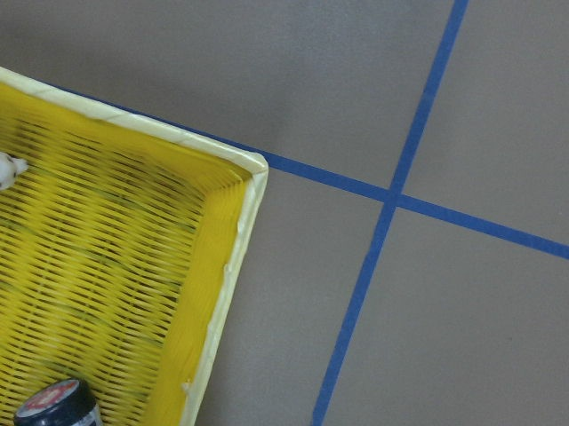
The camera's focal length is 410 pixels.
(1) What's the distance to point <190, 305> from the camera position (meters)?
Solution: I'd say 0.274 meters.
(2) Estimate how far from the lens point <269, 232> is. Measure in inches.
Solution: The camera is 12.1 inches from point <269, 232>.
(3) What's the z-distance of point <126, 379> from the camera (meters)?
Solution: Roughly 0.301 meters from the viewpoint.
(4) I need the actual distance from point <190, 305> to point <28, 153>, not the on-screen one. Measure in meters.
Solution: 0.162 meters
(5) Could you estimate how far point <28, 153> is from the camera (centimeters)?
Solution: The depth is 29.5 centimeters.
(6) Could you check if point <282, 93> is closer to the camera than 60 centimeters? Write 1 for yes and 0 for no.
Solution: 1
